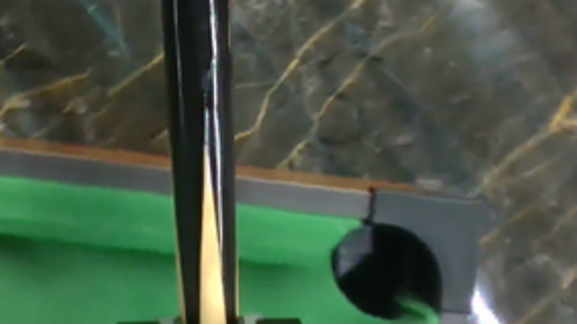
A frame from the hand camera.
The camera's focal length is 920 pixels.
How big is the depth gap between the surface at (396, 11) and the surface at (119, 217)?
[A] 12.5 inches
[B] 3.2 inches
[C] 6.3 inches
[D] 1.6 inches
Answer: [B] 3.2 inches
